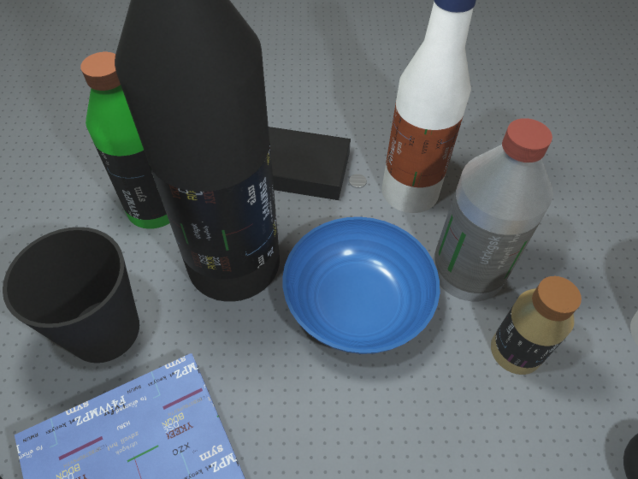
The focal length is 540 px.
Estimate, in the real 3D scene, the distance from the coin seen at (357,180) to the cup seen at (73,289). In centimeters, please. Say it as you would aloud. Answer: twenty-nine centimetres
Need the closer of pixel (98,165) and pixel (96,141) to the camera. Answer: pixel (96,141)
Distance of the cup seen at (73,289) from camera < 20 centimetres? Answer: nope
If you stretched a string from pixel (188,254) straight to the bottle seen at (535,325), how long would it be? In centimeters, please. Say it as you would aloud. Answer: twenty-seven centimetres
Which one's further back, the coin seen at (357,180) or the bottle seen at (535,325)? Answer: the coin
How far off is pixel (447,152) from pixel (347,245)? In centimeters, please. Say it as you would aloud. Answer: thirteen centimetres
